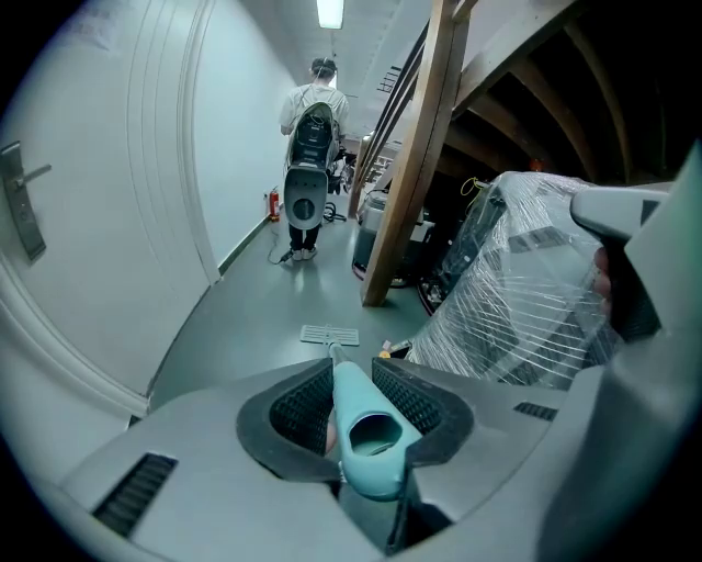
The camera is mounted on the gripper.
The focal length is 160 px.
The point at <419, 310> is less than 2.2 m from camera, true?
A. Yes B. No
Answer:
A
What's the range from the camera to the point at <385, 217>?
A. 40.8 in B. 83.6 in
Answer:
A
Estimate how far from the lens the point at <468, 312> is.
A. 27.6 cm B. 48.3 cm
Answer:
B
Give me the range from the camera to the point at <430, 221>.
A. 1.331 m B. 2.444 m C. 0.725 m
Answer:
A
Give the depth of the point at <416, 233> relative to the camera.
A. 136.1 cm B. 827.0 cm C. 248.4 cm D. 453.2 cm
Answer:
A
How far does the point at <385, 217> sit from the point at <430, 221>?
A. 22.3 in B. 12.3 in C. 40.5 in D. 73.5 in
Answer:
A
